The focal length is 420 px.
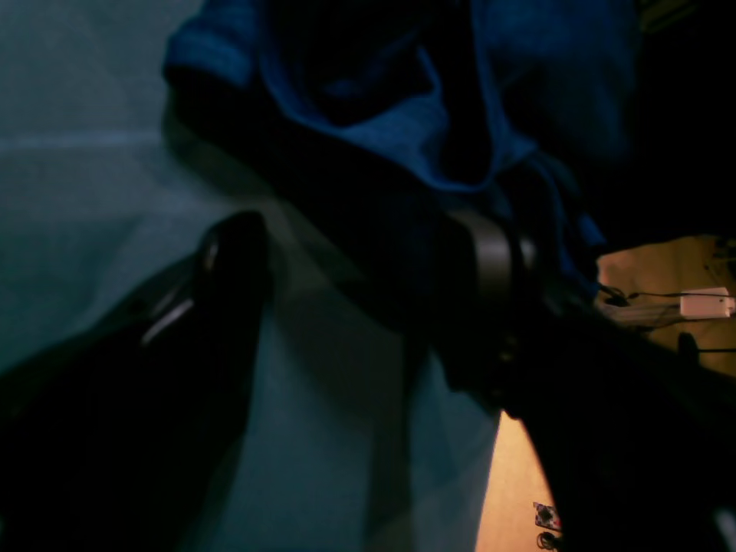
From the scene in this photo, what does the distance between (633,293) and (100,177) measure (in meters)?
2.66

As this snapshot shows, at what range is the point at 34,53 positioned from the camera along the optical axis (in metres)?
0.09

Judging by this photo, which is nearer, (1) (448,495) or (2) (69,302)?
(2) (69,302)

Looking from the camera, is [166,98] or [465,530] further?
[465,530]

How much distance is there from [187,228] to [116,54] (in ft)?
0.15

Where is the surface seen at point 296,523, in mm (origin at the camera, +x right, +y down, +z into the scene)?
(-20, 68, 114)

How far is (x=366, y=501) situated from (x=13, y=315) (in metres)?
0.10

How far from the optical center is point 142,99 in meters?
0.11

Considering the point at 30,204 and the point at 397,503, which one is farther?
the point at 397,503

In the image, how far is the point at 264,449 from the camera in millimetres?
112

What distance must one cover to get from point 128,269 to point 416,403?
0.10 meters

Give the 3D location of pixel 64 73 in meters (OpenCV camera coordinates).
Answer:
(-0.071, -0.047, 0.096)

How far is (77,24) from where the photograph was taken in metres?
0.10

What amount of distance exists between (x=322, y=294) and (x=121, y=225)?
5.7 cm

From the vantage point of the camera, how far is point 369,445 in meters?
0.13

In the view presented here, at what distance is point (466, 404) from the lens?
0.16 m

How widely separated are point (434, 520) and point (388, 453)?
32 millimetres

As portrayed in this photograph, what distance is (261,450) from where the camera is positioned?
0.11 metres

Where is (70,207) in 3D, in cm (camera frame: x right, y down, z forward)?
(-6.7, -1.5, 9.3)

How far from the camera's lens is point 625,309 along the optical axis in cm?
204.8

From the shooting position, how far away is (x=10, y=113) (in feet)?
0.29
